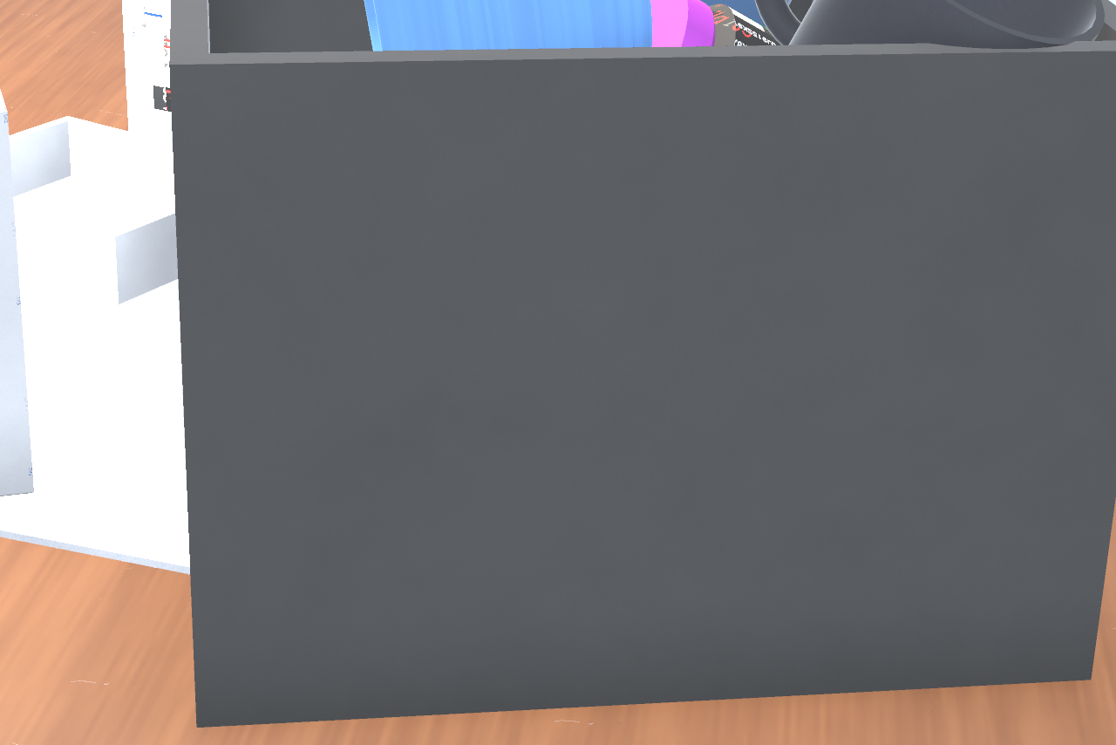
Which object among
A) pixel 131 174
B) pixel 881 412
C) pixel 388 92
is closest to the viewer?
pixel 388 92

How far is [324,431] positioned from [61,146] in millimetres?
552

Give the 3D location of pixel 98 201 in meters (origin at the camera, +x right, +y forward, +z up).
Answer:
(-0.234, 1.202, 0.087)

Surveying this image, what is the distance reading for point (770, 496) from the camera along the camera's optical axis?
0.754m

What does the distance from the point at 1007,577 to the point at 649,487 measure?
0.420 ft

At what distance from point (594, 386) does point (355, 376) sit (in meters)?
0.074

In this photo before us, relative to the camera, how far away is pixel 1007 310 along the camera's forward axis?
2.426ft

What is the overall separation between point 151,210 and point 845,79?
0.570 meters

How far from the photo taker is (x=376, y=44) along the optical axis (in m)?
0.851

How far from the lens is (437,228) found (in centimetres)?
70.1

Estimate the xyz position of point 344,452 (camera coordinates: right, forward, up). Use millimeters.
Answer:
(-66, 727, -25)

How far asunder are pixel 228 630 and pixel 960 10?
296mm

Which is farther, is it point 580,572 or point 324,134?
point 580,572

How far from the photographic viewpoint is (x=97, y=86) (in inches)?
55.18

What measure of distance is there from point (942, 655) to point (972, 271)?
13.7 centimetres

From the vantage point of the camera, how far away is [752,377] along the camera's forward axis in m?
0.736

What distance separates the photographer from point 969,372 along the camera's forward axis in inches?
29.38

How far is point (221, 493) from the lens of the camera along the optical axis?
2.383 feet

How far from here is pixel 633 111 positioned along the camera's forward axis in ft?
2.281

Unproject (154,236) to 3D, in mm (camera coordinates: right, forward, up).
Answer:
(-187, 1093, 63)

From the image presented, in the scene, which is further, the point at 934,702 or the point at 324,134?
the point at 934,702

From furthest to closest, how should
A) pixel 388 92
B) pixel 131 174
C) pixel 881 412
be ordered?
pixel 131 174 > pixel 881 412 > pixel 388 92

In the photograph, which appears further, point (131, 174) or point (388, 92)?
point (131, 174)
